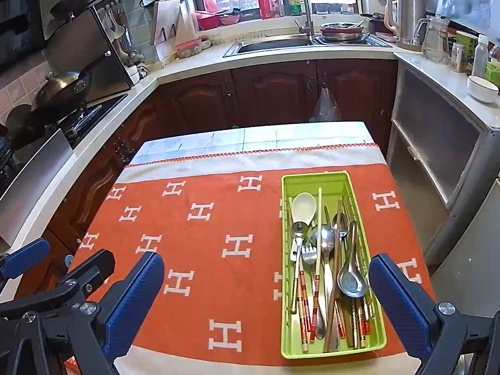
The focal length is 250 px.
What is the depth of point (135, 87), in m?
0.933
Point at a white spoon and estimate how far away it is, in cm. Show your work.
Position in the image: (303, 207)
Edge pixels: (290, 205), (316, 210)
Span in pixels = √((316 - 290)² + (210 - 205)²) = 26 px
Actual span ≈ 4.5 cm
Distance from the camera = focal length × actual span / span in pixels = 250 × 4.5 / 26 = 43.3 cm
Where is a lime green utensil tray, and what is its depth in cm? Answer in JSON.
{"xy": [296, 351], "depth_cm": 26.8}
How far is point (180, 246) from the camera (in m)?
0.418
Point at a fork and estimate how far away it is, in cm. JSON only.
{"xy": [309, 253], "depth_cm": 36.1}
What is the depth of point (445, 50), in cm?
73.6
